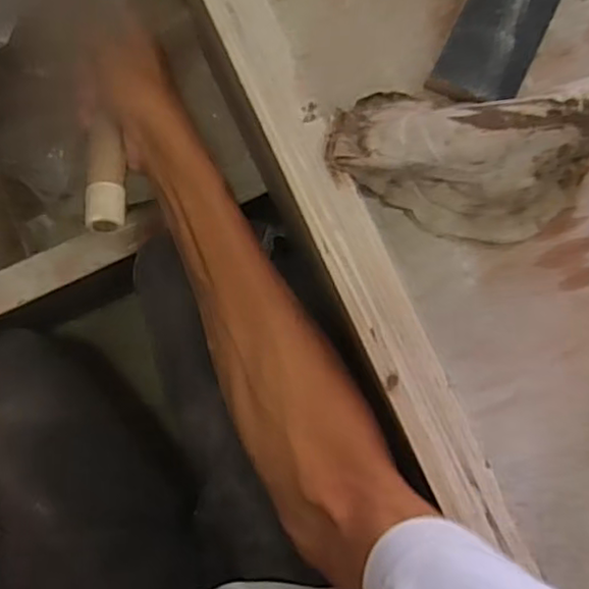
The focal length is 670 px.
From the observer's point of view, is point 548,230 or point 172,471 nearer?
point 548,230

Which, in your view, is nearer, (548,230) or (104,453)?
(548,230)

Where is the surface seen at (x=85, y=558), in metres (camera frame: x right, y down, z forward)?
(-0.156, 0.197, 0.492)

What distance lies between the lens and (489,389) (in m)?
0.432

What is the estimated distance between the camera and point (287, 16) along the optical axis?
443 mm

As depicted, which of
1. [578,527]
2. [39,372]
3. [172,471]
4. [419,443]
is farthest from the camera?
[39,372]

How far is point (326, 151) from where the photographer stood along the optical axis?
38.8 centimetres

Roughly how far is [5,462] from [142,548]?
133 mm

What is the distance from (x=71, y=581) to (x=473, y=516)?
0.298 m

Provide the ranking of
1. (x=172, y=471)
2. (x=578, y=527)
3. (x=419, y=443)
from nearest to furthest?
(x=419, y=443), (x=578, y=527), (x=172, y=471)

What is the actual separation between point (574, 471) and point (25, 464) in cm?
39.1

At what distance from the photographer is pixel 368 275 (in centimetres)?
39.0

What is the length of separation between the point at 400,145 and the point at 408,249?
0.073 metres

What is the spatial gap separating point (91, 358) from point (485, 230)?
32.1 centimetres

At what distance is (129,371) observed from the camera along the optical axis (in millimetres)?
532

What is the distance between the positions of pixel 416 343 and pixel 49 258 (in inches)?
13.75

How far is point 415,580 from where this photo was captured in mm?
294

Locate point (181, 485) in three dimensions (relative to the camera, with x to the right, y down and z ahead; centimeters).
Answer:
(-8.4, 14.1, 49.3)

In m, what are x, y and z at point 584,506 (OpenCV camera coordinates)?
(0.173, 0.128, 0.429)

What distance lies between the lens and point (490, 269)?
42.9cm

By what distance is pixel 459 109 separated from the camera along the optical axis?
39.2 centimetres

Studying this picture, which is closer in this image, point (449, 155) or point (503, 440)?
point (449, 155)

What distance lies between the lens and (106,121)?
0.441m
